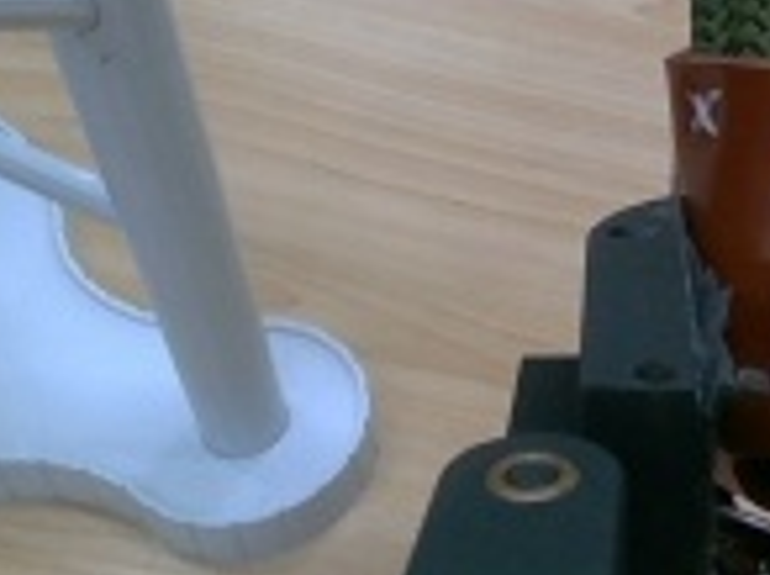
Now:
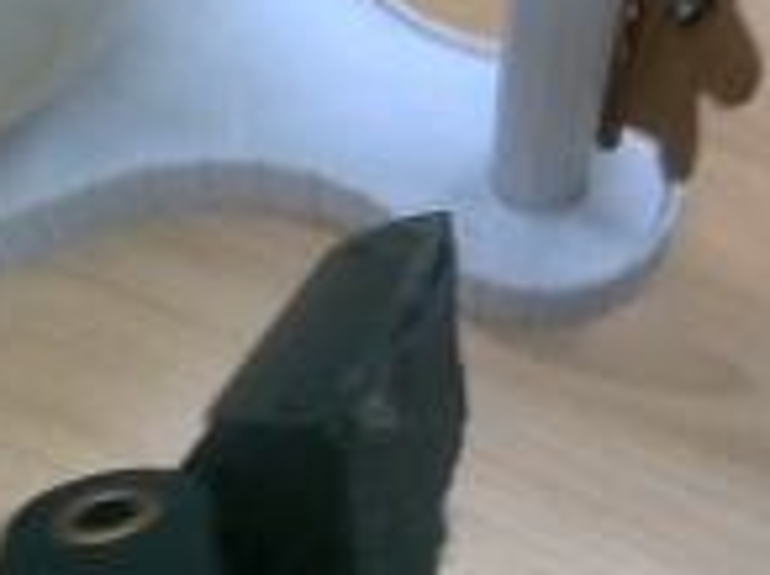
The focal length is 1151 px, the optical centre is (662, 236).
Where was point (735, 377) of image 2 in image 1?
hidden
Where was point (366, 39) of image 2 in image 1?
[94, 338]
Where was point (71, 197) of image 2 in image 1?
out of view
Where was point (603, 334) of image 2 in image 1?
[317, 550]
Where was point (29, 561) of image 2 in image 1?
on the gripper
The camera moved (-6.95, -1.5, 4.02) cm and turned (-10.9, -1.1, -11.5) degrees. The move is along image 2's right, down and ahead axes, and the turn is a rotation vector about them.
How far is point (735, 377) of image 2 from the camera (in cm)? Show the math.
Same point in image 1: hidden, so can't triangulate
Depth ~ 22.9 cm
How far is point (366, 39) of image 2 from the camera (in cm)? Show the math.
Same point in image 1: (94, 338)
Lens distortion: small
With the camera's turn undone = (94, 338) rotated by (10.9, 1.1, 11.5) degrees = (128, 6)
Parallax in x = 128 - 366 = -238 px
Pixels from centre = 128 - 662 = -534 px
Depth = (focal length * move right - pixels from centre * move ahead) / parallax = (1151 * (-6.95) - (-534) * 4.02) / (-238) = (-7999.45 - (-2146.68)) / (-238) = -5852.77 / (-238) = 24.6 cm
